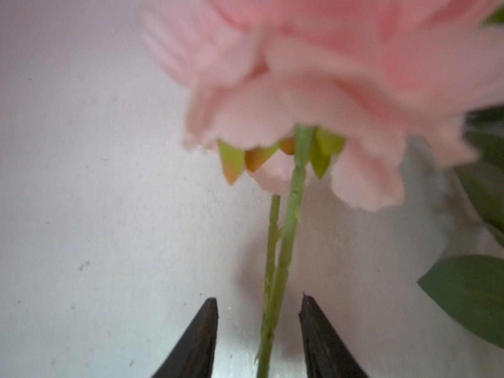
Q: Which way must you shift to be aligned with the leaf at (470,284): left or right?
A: right
